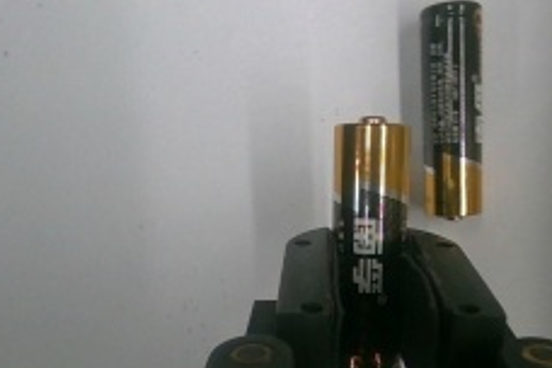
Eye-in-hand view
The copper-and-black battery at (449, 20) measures 0.5 inches across.
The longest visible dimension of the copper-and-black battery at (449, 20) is 1.9 inches.
